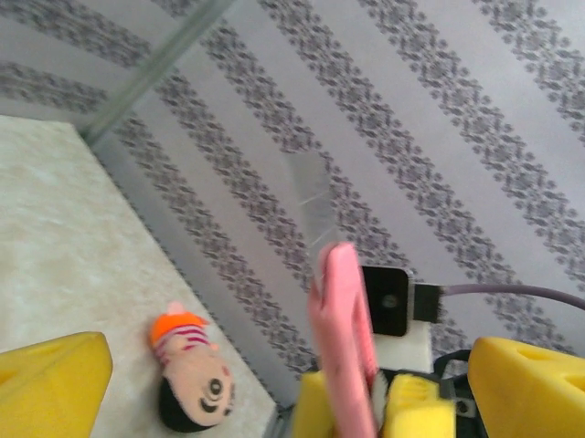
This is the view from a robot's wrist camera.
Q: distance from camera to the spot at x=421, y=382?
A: Estimated at 174 mm.
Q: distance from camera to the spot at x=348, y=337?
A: Estimated at 92 mm.
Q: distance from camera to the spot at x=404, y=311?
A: Estimated at 214 mm.
